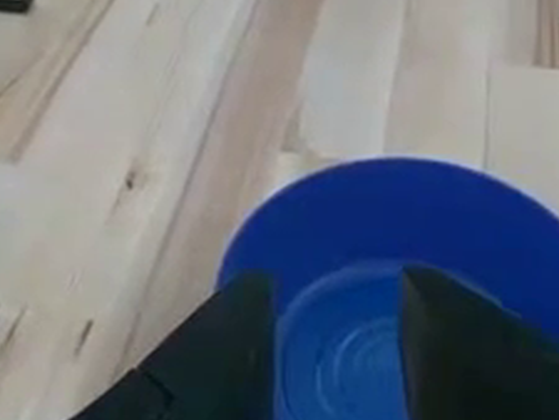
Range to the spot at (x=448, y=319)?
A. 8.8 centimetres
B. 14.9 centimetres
A. 8.8 centimetres
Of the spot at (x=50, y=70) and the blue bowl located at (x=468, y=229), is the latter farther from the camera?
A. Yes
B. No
B. No
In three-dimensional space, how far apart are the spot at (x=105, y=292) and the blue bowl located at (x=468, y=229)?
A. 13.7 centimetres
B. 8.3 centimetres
A. 13.7 centimetres
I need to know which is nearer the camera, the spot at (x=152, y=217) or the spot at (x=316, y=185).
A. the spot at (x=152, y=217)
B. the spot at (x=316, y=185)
B. the spot at (x=316, y=185)
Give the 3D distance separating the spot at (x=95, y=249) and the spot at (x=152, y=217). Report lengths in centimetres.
2.7 centimetres
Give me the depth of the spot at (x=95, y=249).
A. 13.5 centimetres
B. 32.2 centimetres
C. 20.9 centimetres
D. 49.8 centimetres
B. 32.2 centimetres
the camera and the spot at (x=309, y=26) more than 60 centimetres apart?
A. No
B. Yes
A. No
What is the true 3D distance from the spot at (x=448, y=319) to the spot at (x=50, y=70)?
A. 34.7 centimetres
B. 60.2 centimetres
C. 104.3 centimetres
A. 34.7 centimetres
